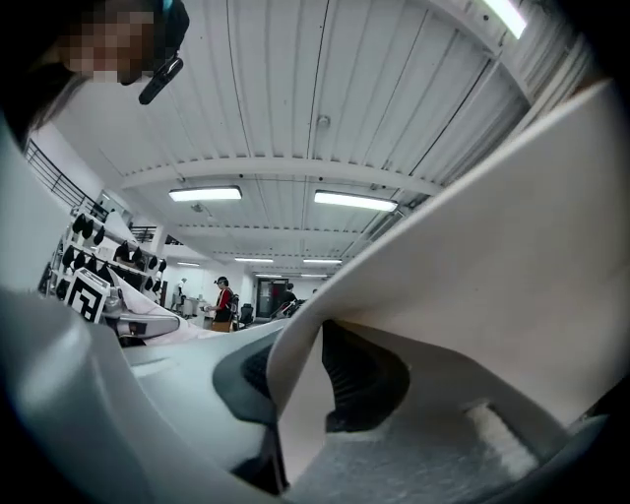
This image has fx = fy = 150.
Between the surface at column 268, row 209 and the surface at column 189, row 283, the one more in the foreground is the surface at column 268, row 209.
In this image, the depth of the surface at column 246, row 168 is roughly 1.57 m.
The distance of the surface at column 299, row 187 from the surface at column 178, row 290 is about 5.11 m.
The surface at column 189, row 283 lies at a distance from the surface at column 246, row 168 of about 4.62 m.
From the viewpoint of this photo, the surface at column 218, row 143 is 1.34 m away.
